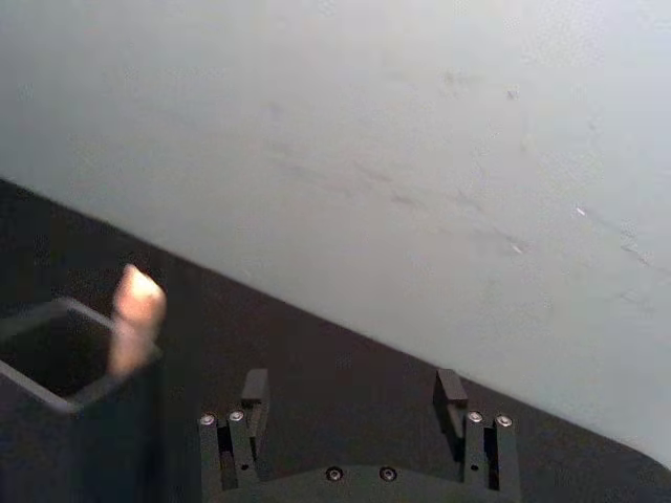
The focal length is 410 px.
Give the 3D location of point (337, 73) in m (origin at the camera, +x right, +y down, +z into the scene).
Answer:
(0.004, -0.176, 0.406)

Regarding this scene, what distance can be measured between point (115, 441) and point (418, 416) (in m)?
0.273

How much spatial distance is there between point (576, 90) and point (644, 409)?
30.9cm

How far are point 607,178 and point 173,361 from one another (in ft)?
1.381

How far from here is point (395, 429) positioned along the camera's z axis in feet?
1.223

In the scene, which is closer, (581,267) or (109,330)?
(109,330)

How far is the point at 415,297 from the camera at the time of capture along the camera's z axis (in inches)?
17.69

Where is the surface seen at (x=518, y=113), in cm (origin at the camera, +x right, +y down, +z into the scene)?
(16.2, -12.1, 35.8)

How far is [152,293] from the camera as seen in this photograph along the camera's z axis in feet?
0.597

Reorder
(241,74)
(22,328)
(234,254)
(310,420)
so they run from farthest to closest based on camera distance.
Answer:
(234,254) → (241,74) → (310,420) → (22,328)

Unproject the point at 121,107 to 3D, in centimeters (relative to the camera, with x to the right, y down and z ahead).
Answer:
(-26.8, -18.3, 51.9)

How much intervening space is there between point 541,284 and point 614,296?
6.2 cm

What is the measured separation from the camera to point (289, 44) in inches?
16.33

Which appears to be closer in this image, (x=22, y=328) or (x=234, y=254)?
(x=22, y=328)

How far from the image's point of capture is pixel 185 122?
0.490 m

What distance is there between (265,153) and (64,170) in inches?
13.24

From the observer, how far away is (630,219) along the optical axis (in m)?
0.351

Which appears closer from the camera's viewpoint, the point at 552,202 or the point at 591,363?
the point at 552,202

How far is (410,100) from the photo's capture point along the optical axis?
1.275 ft

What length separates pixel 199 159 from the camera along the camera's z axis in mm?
499

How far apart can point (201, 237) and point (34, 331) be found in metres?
0.334

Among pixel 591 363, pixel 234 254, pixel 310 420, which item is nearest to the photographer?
pixel 310 420

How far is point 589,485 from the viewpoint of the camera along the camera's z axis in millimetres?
354
